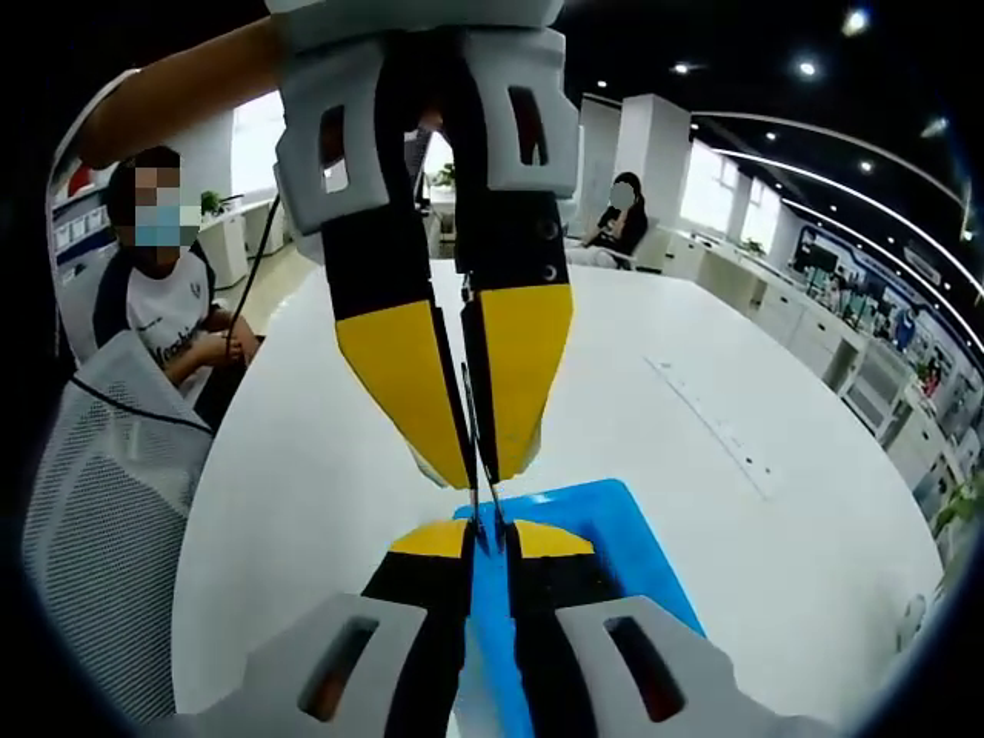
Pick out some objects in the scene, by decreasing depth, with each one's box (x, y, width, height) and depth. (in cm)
white cabinet: [241, 200, 43, 57]; 279.4 cm
green potted plant: [434, 161, 21, 28]; 277.7 cm
white cabinet: [663, 235, 43, 46]; 273.8 cm
blue plastic tray: [470, 480, 236, 258]; 21.8 cm

